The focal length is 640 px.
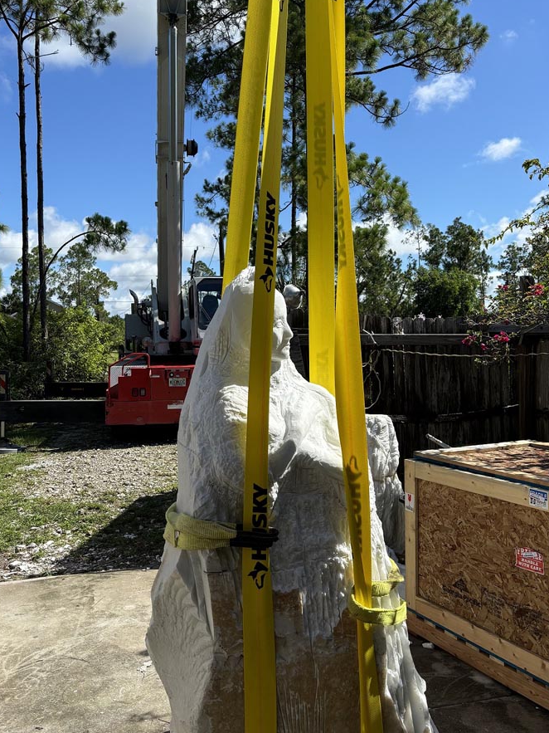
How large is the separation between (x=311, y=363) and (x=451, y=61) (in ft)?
44.0

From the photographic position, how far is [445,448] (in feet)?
13.9

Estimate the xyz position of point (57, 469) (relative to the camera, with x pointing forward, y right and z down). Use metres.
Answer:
(9.42, -3.21, 1.52)

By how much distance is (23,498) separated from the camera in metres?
7.69

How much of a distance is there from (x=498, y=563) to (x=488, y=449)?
861 millimetres

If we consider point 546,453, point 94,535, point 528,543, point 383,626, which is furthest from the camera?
point 94,535

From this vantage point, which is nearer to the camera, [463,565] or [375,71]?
[463,565]

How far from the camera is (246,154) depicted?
7.48ft

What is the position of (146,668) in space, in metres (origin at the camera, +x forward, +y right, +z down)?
(3.83, -0.76, 1.79)

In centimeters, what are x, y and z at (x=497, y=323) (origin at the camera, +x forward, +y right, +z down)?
(542, 186, -36)

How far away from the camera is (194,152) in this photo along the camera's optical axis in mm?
8961

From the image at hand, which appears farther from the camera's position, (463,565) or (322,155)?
(463,565)

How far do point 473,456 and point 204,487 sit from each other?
2.46 m

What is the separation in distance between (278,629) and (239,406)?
69 cm

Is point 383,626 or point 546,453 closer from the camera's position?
point 383,626

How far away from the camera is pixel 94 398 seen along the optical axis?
14.0 metres

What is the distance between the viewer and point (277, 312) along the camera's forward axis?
7.43 feet

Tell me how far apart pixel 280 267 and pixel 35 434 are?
21.1 feet

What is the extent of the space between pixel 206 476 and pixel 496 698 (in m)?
2.49

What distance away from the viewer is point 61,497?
7.75 m

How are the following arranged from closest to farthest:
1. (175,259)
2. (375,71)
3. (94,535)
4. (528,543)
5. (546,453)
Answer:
(528,543), (546,453), (94,535), (175,259), (375,71)

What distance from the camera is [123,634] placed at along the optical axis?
4248mm

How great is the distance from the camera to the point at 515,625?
11.4 feet
